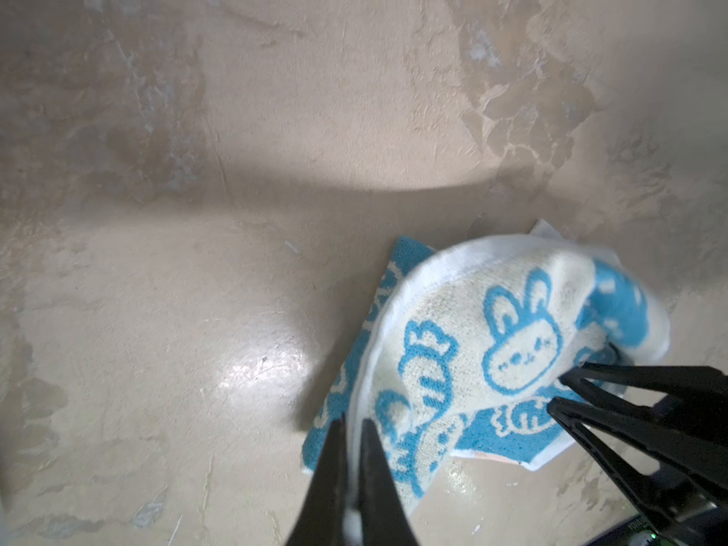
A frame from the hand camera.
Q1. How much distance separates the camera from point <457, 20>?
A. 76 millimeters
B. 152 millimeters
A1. B

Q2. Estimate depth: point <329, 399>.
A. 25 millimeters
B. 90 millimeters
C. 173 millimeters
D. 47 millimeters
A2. C

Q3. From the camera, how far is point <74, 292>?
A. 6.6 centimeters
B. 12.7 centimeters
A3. B

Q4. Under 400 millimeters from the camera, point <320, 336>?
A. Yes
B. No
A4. A

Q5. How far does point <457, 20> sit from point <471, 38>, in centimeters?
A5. 1.1 centimeters.

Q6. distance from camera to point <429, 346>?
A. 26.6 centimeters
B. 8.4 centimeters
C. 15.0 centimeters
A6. C

